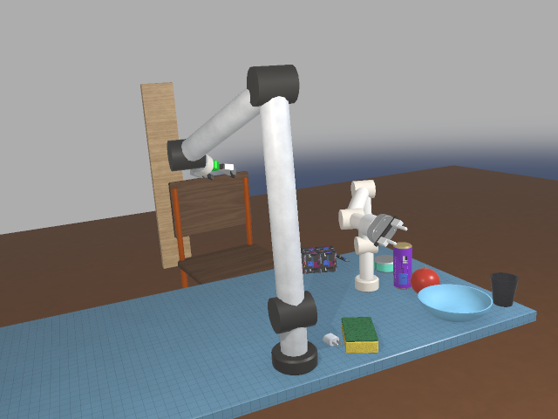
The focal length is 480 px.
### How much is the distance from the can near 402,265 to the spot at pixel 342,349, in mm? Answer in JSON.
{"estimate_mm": 398}

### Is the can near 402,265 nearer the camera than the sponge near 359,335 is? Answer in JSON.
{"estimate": false}

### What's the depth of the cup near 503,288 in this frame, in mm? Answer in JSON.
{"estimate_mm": 1290}

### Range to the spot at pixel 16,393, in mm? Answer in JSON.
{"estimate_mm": 1021}

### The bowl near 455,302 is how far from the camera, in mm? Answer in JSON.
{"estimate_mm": 1327}

